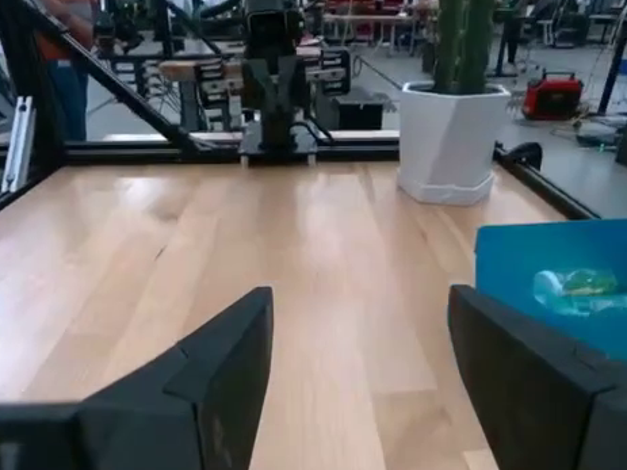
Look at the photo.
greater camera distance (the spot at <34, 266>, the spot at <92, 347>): The spot at <34, 266>
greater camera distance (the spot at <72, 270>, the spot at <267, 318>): The spot at <72, 270>
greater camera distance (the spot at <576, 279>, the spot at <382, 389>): The spot at <576, 279>
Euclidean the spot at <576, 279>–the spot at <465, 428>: 193 mm
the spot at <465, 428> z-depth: 268 mm
